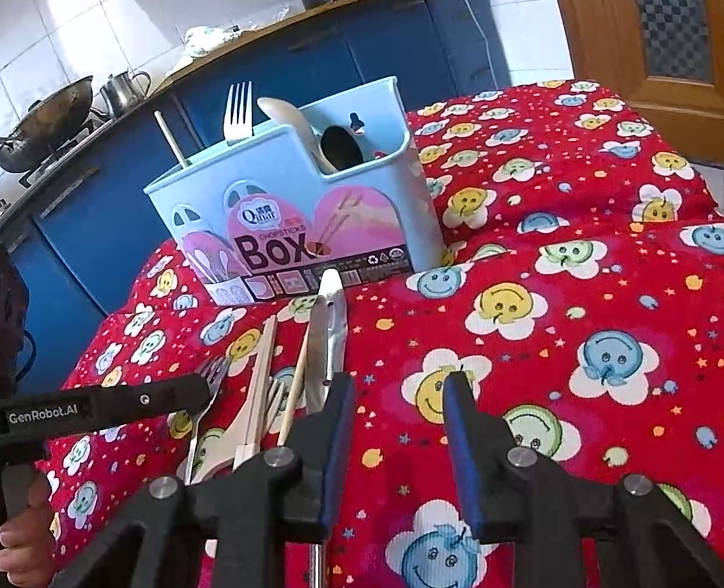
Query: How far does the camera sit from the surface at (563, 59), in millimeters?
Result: about 1131 millimeters
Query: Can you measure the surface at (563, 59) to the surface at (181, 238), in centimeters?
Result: about 148.8 centimeters
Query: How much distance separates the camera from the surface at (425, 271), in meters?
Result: about 0.240 meters
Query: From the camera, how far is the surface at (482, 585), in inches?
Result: about 3.8 inches
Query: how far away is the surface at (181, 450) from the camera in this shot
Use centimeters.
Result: about 20.0 centimeters
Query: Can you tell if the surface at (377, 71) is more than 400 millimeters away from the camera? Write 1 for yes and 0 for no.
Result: 1
